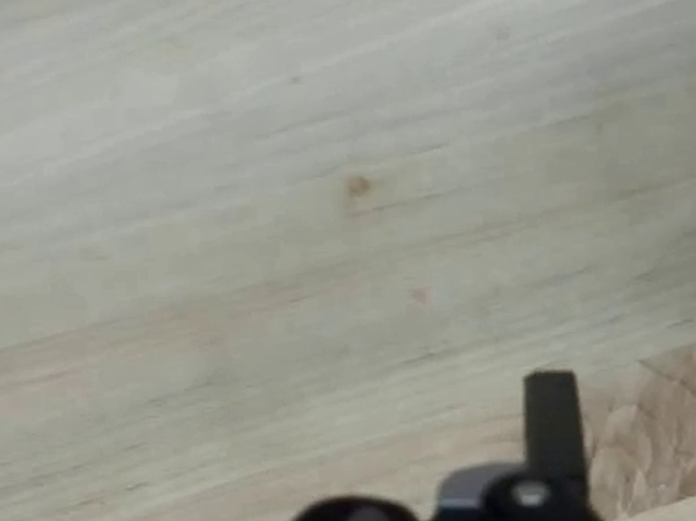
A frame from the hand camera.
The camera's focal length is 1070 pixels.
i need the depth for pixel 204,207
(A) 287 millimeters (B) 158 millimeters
A
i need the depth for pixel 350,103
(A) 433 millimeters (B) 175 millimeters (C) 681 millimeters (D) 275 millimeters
D
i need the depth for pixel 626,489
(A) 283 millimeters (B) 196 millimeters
A
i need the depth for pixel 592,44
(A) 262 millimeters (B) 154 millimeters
A
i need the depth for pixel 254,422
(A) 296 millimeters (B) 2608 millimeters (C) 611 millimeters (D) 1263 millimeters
A
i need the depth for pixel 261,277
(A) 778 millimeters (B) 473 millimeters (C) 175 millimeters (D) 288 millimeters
D
